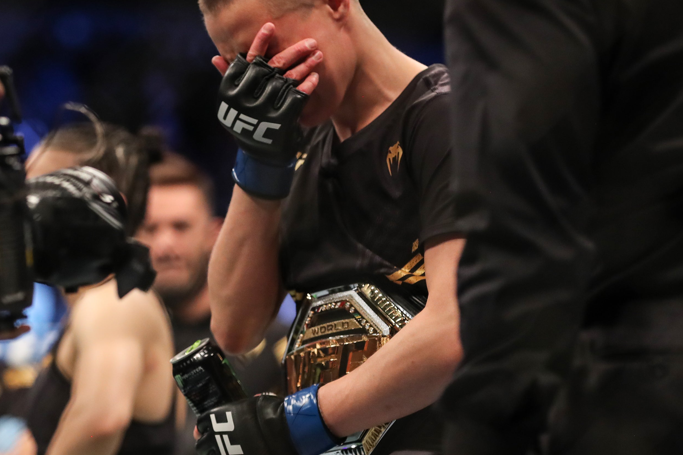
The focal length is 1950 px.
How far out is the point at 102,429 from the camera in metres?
4.45

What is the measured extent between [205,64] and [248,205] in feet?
15.4

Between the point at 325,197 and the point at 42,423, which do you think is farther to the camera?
the point at 42,423

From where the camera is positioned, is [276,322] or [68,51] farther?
[68,51]

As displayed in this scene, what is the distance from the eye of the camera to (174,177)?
5.52m

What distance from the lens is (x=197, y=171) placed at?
5726 millimetres

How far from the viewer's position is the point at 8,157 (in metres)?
2.24

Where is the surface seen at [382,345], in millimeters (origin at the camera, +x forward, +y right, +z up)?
(2586, 55, -156)

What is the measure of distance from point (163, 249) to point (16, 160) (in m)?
3.16

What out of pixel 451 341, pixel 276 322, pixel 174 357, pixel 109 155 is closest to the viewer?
pixel 451 341

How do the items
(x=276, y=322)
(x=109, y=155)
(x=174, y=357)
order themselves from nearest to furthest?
(x=174, y=357) < (x=109, y=155) < (x=276, y=322)

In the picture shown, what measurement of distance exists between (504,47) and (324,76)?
1131 millimetres

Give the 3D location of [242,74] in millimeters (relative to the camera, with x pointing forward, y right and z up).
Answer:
(2654, -135, 208)

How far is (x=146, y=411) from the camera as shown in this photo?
484cm

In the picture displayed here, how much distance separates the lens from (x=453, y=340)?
2.42m

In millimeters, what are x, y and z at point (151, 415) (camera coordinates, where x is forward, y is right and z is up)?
(4853, -471, -467)

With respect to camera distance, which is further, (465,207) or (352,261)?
(352,261)

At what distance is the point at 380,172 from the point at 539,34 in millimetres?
1088

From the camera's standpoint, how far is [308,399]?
2575mm

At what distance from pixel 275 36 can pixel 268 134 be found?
0.18 meters

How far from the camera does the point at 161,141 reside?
16.7 feet

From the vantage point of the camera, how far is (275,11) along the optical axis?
2.77 metres

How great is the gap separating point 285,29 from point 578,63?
1.19 meters
